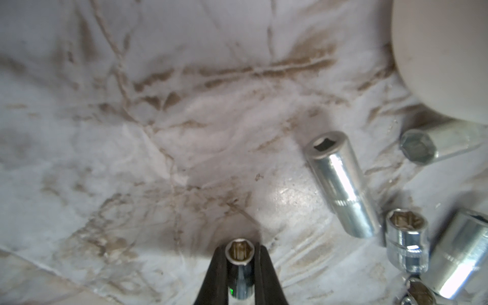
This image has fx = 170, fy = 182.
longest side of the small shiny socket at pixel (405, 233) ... 3 centimetres.
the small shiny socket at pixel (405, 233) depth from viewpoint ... 8 centimetres.
